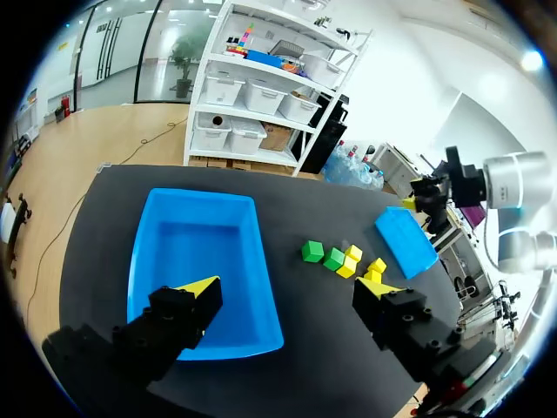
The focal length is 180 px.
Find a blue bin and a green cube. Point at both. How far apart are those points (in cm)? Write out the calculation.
Blue bin: pixel (412, 250), depth ≈ 41.7 cm
Green cube: pixel (333, 261), depth ≈ 33.8 cm
Offset across the image ≈ 26.1 cm
Depth offset = 41.7 - 33.8 = 7.9 cm
Straight-line distance = √(offset across the image² + depth offset²) = √(26.1² + 7.9²) = 27.3 cm
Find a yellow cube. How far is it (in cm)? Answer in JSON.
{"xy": [354, 252], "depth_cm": 37.1}
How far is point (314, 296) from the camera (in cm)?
29.8
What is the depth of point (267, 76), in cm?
138.9
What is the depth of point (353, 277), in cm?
36.3
